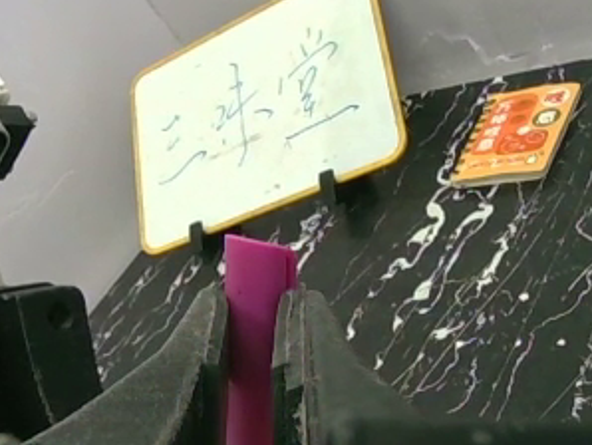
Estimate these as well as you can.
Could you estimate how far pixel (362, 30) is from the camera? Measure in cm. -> roughly 69 centimeters
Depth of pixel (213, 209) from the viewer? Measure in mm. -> roughly 740 millimeters
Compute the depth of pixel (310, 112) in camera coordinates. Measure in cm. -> roughly 70 centimeters
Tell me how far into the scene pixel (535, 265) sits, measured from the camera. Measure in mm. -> roughly 494 millimeters
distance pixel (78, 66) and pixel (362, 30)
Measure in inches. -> roughly 14 inches
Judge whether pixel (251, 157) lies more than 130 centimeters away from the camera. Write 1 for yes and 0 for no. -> 0
